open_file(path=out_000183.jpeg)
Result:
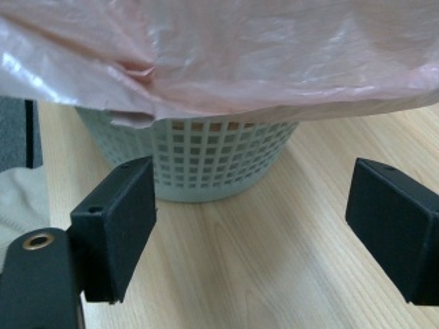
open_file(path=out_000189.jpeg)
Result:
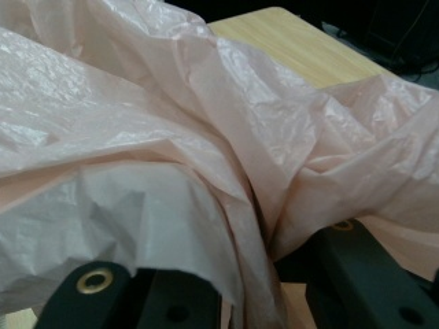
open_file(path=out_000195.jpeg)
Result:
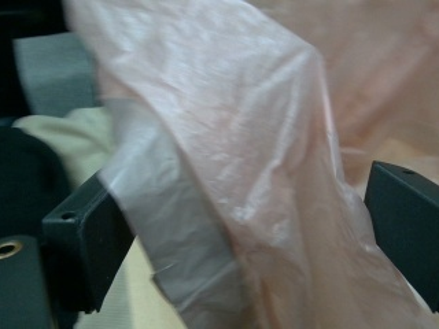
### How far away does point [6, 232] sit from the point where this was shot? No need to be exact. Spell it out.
twelve inches

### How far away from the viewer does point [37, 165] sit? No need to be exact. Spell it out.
fourteen inches

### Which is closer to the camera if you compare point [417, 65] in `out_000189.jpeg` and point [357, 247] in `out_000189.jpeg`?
point [357, 247] in `out_000189.jpeg`

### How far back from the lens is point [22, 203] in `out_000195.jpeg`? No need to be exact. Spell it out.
thirteen inches

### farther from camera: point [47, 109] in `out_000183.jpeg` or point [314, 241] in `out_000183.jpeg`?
point [47, 109] in `out_000183.jpeg`

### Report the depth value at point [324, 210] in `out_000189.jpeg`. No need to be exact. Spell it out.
three inches

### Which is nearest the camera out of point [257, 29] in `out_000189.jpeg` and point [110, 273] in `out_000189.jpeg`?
point [110, 273] in `out_000189.jpeg`

